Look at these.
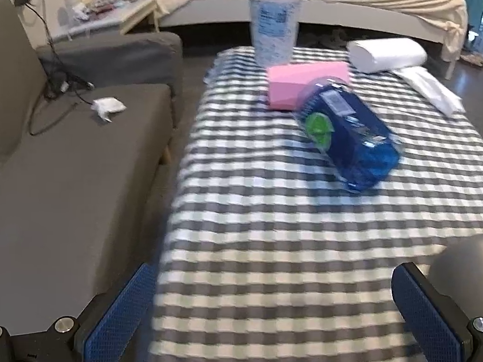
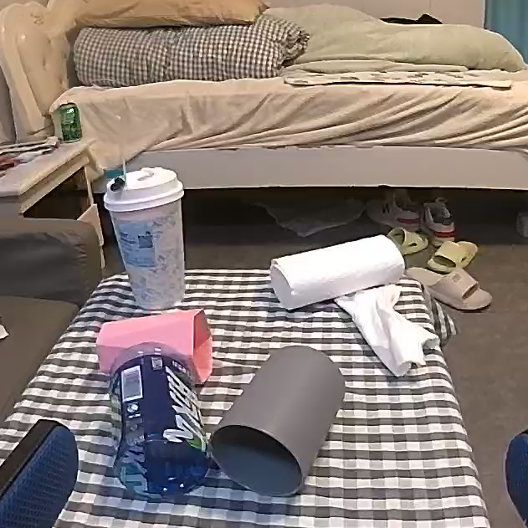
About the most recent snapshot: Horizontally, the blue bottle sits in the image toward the left.
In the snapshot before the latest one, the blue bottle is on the right.
